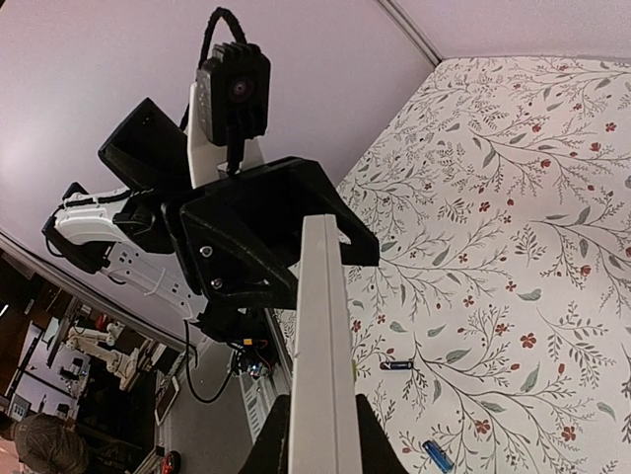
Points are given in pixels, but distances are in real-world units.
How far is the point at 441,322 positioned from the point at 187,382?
0.720 m

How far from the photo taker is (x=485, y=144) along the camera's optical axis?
1.550 ft

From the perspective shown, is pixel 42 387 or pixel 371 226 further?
pixel 42 387

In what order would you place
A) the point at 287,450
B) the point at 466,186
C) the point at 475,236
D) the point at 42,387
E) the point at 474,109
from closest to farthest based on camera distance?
the point at 287,450, the point at 475,236, the point at 466,186, the point at 474,109, the point at 42,387

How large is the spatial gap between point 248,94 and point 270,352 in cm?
51.4

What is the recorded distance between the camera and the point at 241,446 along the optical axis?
509mm

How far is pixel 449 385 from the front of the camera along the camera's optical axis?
1.053ft

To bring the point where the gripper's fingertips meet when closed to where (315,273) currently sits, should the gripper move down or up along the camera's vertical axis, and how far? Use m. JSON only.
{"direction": "up", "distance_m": 0.040}

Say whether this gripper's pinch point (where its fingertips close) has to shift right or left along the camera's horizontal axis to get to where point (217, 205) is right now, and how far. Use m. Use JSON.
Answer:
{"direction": "left", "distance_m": 0.054}

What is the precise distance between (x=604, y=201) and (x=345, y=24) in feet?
2.174

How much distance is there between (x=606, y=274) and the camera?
244 millimetres

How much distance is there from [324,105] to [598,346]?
2.304 ft

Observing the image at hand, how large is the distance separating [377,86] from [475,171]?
0.415 meters

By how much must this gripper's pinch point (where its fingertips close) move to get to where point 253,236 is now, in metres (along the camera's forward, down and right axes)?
(0.066, -0.052, -0.031)

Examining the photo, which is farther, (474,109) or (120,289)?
(120,289)

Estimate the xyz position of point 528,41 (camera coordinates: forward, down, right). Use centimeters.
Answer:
(47.4, -36.4, 39.8)

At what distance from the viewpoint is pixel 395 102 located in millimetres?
792

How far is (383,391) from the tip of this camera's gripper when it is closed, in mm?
330

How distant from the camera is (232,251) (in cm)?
15.8

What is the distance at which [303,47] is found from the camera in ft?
2.223

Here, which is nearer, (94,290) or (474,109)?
(474,109)

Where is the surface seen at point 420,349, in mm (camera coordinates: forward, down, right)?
(378, 136, 124)

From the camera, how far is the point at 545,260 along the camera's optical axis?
308mm

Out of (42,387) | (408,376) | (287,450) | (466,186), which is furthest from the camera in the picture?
(42,387)

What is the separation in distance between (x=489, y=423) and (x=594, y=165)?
0.315 metres

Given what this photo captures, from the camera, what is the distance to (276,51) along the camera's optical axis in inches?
26.10

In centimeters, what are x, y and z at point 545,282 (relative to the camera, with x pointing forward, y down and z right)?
(29.6, 4.9, 24.0)
